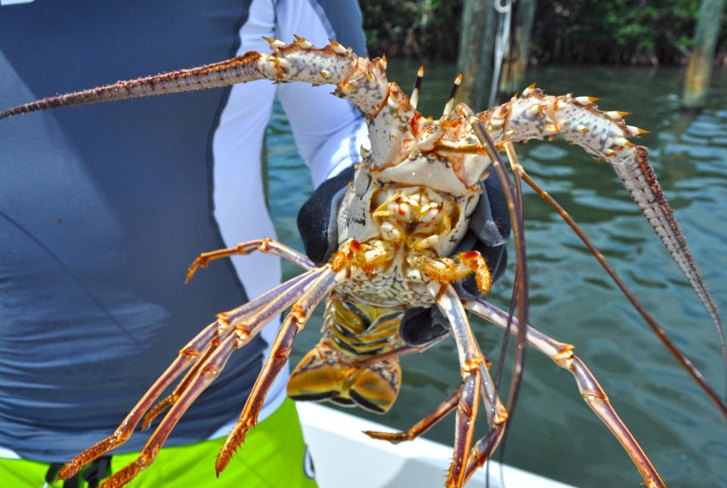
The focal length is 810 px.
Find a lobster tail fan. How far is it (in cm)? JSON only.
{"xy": [345, 381], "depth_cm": 66.2}
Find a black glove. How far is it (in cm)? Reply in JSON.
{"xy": [474, 239], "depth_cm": 50.7}
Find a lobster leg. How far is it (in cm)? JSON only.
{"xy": [277, 359], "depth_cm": 46.9}
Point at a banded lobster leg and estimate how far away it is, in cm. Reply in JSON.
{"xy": [200, 356], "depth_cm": 50.9}
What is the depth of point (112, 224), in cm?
51.4
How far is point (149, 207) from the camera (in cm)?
52.0
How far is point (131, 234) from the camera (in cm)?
52.0
